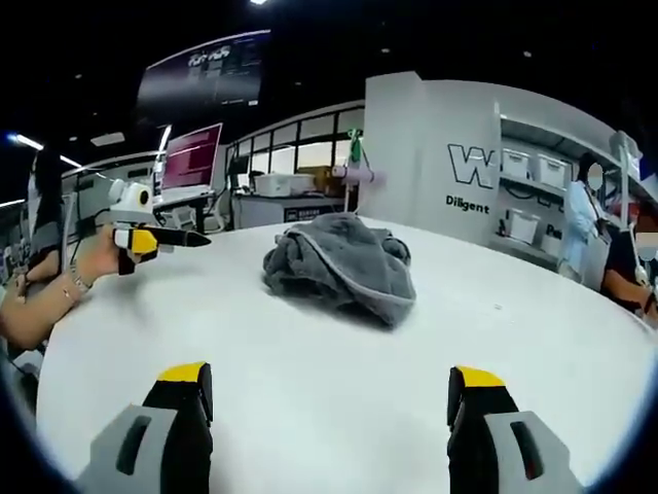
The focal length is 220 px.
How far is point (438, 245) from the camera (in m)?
0.678
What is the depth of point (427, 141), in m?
2.103
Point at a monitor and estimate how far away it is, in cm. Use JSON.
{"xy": [189, 157], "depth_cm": 61.3}
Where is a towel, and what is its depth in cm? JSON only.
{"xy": [344, 266], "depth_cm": 26.6}
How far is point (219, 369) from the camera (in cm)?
15.6
